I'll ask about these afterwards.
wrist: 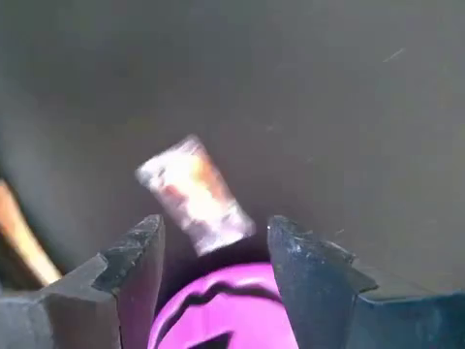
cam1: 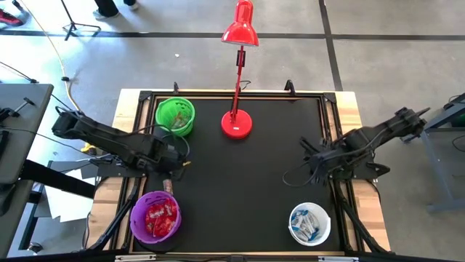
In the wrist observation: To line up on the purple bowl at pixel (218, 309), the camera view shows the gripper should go down.
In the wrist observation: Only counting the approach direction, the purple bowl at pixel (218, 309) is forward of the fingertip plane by 4 centimeters.
